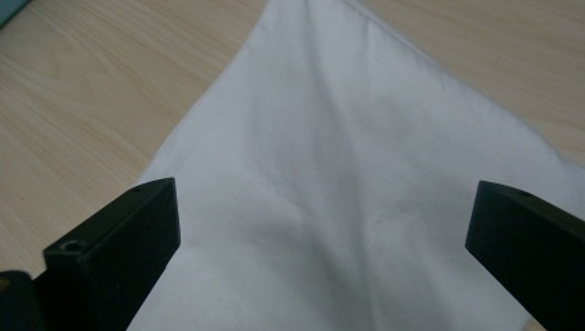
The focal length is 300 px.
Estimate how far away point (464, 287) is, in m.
0.126
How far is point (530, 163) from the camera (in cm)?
12.9
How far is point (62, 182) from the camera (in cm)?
18.6
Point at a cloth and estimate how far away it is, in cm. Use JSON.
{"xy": [331, 179], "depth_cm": 13.5}
